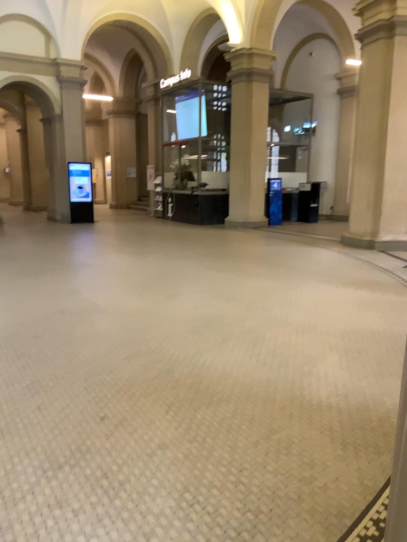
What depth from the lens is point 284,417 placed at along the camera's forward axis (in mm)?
2646

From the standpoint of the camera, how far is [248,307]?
15.8 ft

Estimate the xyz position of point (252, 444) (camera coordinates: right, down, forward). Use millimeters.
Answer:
(251, 920, 2371)

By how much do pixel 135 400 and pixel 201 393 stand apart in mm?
422

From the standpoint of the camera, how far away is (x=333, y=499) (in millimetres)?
1969

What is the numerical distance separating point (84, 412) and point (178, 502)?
943mm

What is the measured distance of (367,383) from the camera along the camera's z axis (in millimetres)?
3094

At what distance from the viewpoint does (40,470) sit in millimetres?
2152

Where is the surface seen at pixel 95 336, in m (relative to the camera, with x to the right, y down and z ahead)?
(-0.95, 0.59, 3.93)

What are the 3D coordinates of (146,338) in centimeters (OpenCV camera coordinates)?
(-50, 60, 390)

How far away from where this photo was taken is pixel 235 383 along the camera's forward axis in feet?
10.1

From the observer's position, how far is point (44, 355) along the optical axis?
3506 mm

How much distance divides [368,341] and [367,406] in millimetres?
1235

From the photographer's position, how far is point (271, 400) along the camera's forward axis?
9.34 ft

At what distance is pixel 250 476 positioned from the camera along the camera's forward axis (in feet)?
6.95

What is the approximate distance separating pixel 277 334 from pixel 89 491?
237cm

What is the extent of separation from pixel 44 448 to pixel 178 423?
0.72 meters
